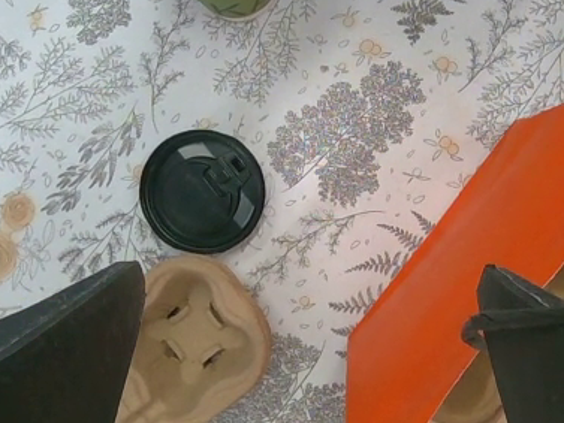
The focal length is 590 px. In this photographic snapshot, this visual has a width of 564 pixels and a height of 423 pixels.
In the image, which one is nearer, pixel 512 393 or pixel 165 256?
pixel 512 393

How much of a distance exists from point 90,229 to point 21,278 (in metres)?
0.069

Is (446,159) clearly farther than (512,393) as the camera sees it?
Yes

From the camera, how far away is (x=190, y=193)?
0.450 m

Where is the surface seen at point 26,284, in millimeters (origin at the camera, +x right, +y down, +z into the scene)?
(-204, 58, 479)

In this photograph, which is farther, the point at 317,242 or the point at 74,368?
the point at 317,242

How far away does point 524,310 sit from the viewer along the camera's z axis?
0.116 metres

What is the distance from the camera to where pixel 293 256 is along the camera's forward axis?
45.7 cm

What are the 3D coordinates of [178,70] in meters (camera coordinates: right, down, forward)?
(-0.081, -0.111, 0.467)

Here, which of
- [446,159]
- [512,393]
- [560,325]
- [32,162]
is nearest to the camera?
[560,325]

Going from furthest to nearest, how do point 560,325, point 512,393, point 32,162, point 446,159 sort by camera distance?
1. point 32,162
2. point 446,159
3. point 512,393
4. point 560,325

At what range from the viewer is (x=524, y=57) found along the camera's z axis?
44.0 cm

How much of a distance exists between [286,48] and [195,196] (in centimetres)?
13.5

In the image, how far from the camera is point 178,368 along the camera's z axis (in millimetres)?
440

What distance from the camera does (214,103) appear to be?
0.464 m

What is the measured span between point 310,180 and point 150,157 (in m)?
0.121

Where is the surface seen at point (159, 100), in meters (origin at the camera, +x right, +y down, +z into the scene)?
(-0.096, -0.087, 0.468)

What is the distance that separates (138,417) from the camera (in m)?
0.409

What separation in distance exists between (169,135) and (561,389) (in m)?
0.404

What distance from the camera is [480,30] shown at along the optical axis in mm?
443

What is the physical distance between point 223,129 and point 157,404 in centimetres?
20.8

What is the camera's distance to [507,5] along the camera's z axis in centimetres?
44.1

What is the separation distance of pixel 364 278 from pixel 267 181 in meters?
0.106
